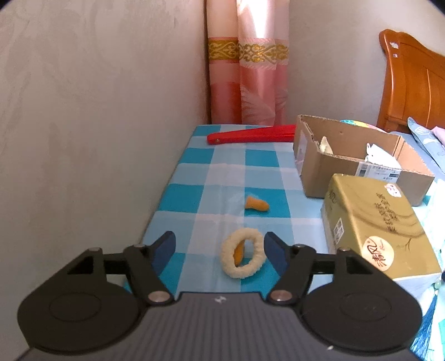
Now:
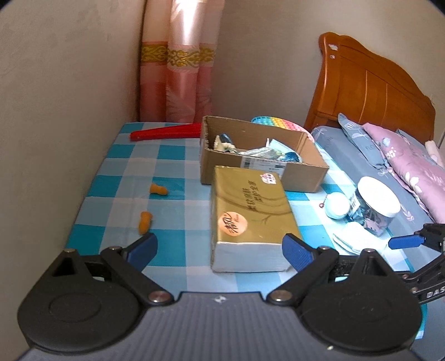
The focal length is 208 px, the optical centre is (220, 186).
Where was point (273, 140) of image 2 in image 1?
[373, 145]
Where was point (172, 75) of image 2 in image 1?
[248, 73]
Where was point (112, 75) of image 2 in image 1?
[183, 67]
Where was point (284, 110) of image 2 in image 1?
[353, 116]
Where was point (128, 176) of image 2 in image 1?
[211, 186]
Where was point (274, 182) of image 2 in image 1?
[399, 194]
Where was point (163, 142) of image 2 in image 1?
[248, 146]
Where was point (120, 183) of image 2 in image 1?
[202, 194]
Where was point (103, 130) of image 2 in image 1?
[175, 130]
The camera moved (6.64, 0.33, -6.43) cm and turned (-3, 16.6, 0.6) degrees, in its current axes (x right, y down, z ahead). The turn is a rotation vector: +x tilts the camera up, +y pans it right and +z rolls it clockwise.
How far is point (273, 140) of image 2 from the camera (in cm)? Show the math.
Same point in image 1: (373, 145)
Lens distortion: too large to triangulate
Estimated depth ≈ 40.8 cm
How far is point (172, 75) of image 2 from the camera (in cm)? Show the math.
Same point in image 1: (248, 73)
Lens distortion: too large to triangulate
Estimated depth ≈ 50.3 cm
